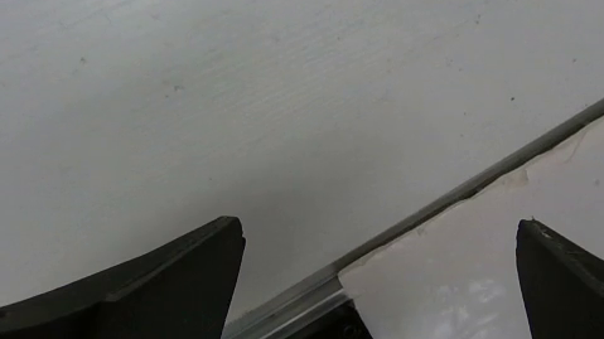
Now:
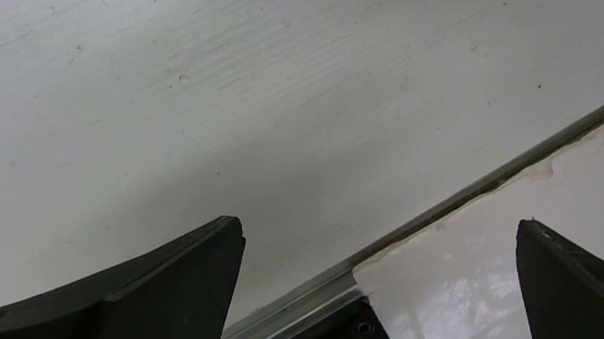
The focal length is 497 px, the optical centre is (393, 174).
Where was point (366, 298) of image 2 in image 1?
[351, 301]
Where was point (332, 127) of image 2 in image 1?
[318, 136]
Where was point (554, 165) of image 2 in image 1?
[528, 173]
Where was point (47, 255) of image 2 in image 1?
[45, 256]
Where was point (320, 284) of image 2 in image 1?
[307, 288]
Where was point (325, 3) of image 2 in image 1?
[311, 20]
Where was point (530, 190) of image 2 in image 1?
[507, 197]
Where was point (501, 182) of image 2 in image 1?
[478, 189]
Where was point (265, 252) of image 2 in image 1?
[254, 256]
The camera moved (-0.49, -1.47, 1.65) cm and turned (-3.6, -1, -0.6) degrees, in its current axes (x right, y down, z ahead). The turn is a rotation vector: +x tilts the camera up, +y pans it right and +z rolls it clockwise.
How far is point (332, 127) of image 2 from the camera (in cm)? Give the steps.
Match in image 1: (318, 136)
Lens distortion: small
Corrected for the turn = (318, 136) rotated by (3.6, 1, 0.6) degrees = (327, 104)
Disparity in y = 104 − 127 = -23 px
Pixels from centre = 104 − 174 = -70 px
Depth = (focal length × move down − pixels from centre × move ahead) ÷ disparity = (497 × (-1.47) − (-70) × 1.65) ÷ (-23) = (-730.59 − (-115.5)) ÷ (-23) = -615.09 ÷ (-23) = 26.7 cm
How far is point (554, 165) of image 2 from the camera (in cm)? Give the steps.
Match in image 1: (528, 173)
Lens distortion: small
Corrected for the turn = (528, 173) rotated by (3.6, 1, 0.6) degrees = (538, 143)
Disparity in y = 143 − 165 = -22 px
Pixels from centre = 143 − 174 = -31 px
Depth = (focal length × move down − pixels from centre × move ahead) ÷ disparity = (497 × (-1.47) − (-31) × 1.65) ÷ (-22) = (-730.59 − (-51.15)) ÷ (-22) = -679.44 ÷ (-22) = 30.9 cm
